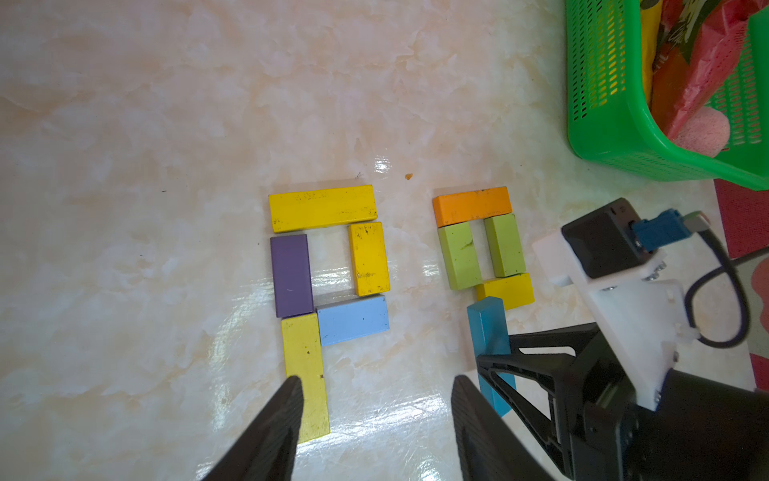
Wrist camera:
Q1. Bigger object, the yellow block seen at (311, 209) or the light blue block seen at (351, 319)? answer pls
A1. yellow block

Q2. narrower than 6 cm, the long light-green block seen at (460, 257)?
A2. yes

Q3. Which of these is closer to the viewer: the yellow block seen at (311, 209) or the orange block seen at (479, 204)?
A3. yellow block

